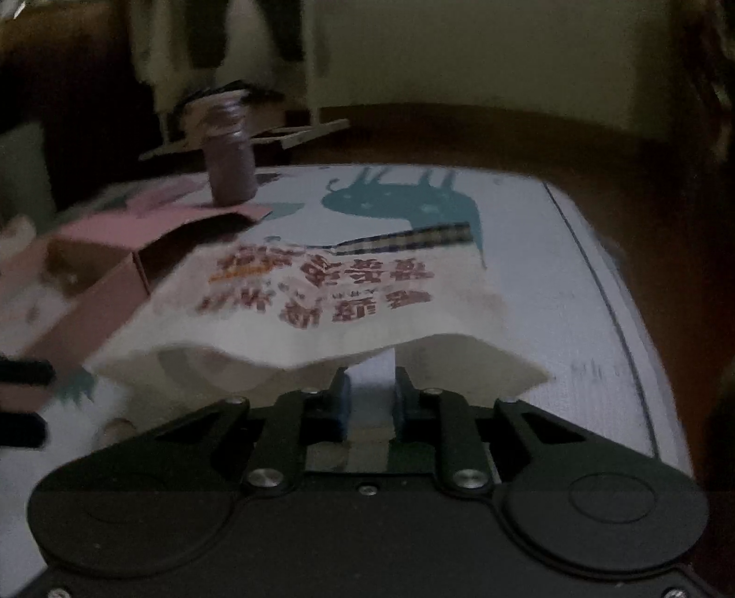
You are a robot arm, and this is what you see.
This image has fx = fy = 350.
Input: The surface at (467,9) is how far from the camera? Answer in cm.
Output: It's roughly 94.8 cm from the lens.
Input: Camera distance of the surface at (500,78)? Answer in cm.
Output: The depth is 108.0 cm.
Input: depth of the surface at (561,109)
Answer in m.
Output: Its depth is about 1.061 m.
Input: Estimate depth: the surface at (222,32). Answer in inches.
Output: Its depth is about 27.5 in.
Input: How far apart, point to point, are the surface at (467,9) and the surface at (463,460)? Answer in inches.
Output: Roughly 59.0 in.
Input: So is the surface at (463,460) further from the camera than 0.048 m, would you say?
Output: yes
